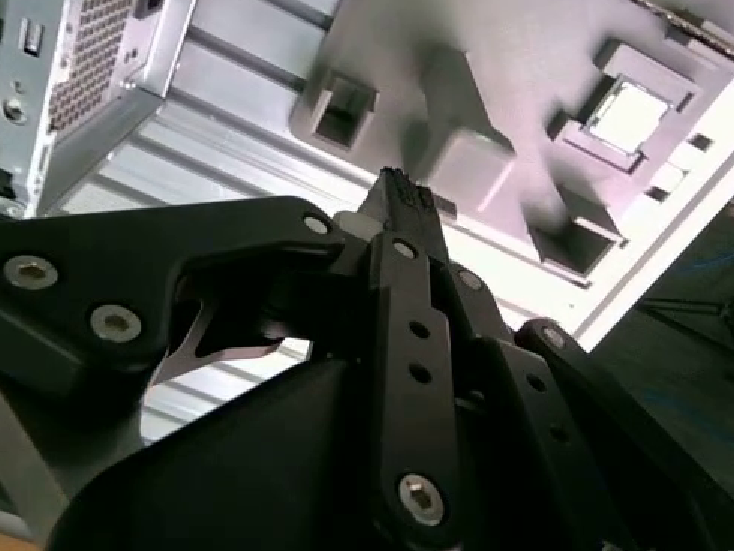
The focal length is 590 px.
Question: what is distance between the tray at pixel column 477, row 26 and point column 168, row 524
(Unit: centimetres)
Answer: 32.1

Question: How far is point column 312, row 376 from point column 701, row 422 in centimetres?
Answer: 187.4

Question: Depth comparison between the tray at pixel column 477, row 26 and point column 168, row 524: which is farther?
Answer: tray at pixel column 477, row 26

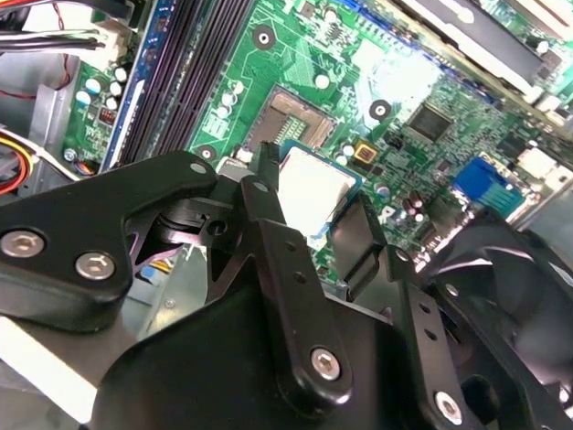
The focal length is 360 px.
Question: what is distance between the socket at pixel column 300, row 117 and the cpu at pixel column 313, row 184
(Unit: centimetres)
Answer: 7.2

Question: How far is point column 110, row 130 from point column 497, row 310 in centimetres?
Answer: 22.5

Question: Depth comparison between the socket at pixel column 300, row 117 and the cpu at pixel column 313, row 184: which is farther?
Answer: socket

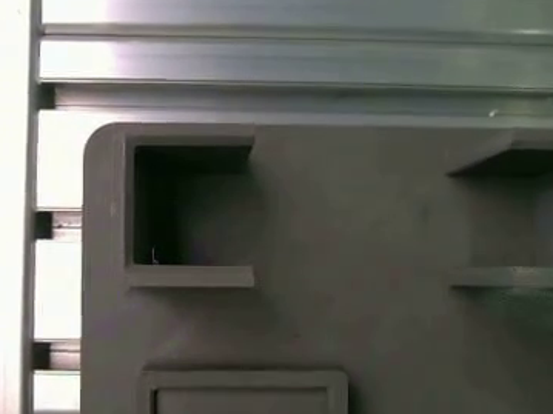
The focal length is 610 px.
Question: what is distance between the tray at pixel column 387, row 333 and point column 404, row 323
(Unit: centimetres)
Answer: 0.6

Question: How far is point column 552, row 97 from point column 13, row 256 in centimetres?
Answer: 17.6

